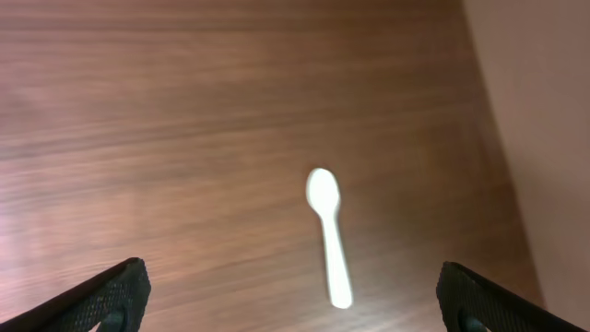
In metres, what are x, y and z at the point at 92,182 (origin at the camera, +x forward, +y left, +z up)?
(0.295, 0.199, -0.017)

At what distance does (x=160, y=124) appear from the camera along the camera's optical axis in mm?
318

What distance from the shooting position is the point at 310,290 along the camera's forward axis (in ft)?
1.10

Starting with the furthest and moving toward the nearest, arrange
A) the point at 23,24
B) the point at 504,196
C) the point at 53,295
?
the point at 504,196 > the point at 23,24 > the point at 53,295

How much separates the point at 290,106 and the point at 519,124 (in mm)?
319

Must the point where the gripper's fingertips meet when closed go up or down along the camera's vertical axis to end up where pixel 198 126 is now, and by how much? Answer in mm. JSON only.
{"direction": "up", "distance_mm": 77}

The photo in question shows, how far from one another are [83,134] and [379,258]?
1.160 feet

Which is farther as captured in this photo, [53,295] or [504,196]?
[504,196]

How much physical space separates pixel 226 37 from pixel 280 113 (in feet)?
0.36

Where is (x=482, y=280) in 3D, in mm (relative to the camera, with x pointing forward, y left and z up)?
(76, -49, -30)

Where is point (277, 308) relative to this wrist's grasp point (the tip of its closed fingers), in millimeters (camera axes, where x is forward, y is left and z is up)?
(231, 15, -122)

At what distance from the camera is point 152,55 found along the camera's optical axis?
32.4cm

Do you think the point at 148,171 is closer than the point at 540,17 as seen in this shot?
Yes

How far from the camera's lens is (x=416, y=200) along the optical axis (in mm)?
385

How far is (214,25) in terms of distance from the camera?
0.35m

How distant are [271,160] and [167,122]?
120 mm

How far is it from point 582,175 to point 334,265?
0.32 m

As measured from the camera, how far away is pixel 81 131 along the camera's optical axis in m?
0.30

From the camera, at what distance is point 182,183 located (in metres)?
0.32

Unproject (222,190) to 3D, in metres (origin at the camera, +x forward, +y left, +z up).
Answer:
(0.326, 0.076, -0.028)

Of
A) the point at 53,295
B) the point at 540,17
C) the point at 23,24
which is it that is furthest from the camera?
the point at 540,17

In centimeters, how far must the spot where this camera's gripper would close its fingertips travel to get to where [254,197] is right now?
24.3

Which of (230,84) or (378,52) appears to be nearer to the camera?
(230,84)

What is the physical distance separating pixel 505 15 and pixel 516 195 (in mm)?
248

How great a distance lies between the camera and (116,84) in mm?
312

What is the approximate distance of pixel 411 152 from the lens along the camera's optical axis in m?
0.39

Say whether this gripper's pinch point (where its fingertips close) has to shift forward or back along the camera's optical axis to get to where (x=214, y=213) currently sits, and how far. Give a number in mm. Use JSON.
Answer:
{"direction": "forward", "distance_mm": 226}
